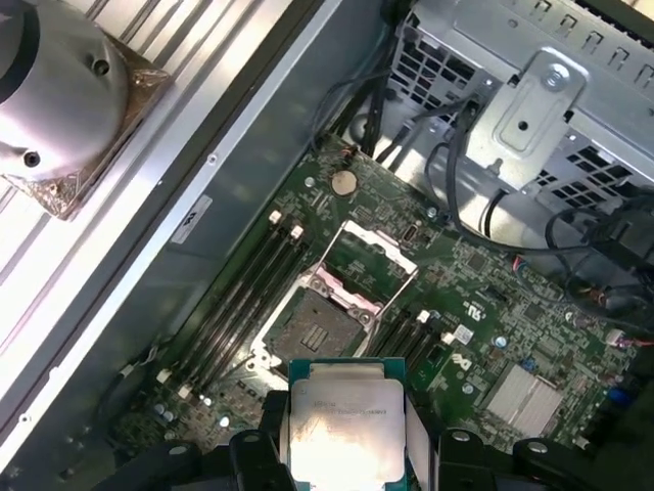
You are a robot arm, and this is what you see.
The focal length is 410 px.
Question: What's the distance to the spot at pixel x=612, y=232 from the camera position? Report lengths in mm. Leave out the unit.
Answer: 247

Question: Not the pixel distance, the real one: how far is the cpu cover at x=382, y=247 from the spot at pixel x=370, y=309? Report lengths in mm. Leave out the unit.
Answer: 51

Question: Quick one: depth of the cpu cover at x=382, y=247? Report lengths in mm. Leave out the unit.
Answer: 323

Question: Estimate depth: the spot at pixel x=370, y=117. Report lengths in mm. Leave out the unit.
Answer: 339

